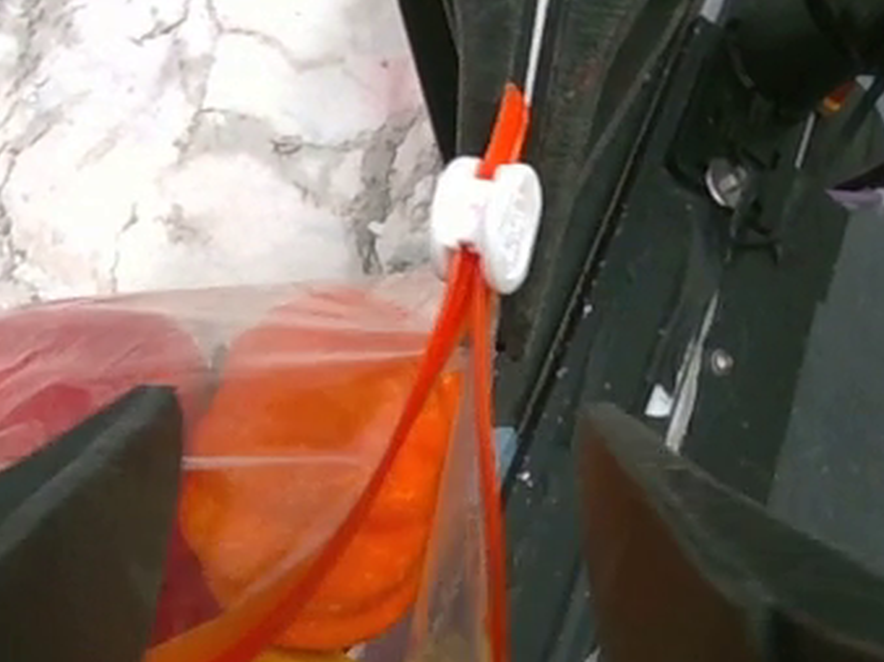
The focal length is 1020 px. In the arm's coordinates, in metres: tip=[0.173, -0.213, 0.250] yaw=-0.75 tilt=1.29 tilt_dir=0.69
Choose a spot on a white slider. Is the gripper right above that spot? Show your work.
White slider: pixel (488, 222)
Going straight down, the gripper lands at: (118, 598)
Gap right in the image ≈ 0.001 m
Gap up in the image ≈ 0.018 m
Image right, in the arm's axes = (cos(yaw), sin(yaw)) = (cos(-0.75), sin(-0.75)) = (0.732, -0.682)
Image up, in the arm's axes = (-sin(yaw), cos(yaw)) = (0.682, 0.732)
Move = gap right × image right + gap up × image up = 0.001 × (0.732, -0.682) + 0.018 × (0.682, 0.732) = (0.013, 0.012) m
Target = tip + move = (0.173, -0.213) + (0.013, 0.012) = (0.186, -0.201) m
Distance to move = √(0.013² + 0.012²) = 0.018 m
Lined up (within 0.02 m)? 0.018 < 0.02, so yes
